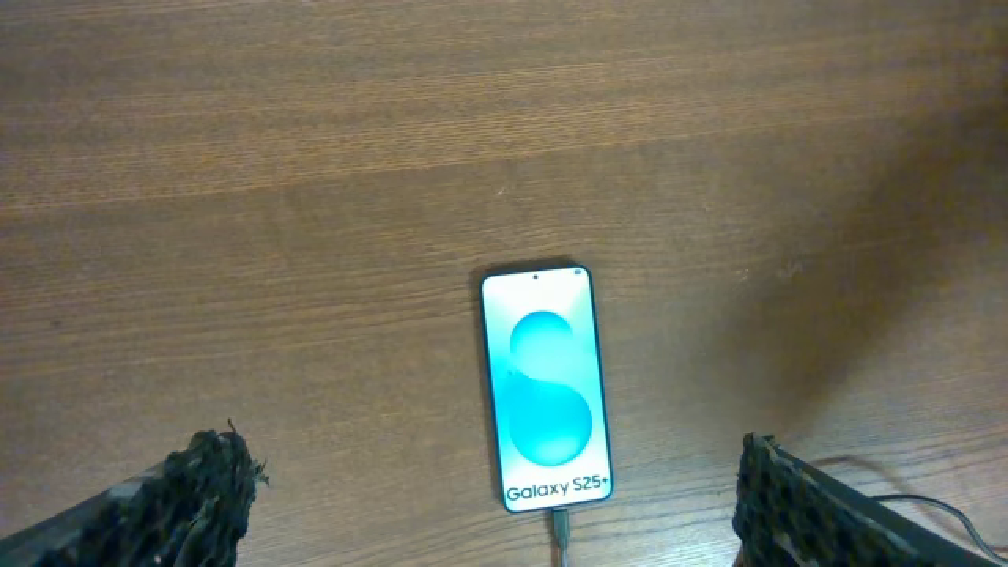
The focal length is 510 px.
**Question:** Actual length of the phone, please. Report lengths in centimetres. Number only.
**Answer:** 15.7

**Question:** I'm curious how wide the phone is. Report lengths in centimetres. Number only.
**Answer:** 7.5

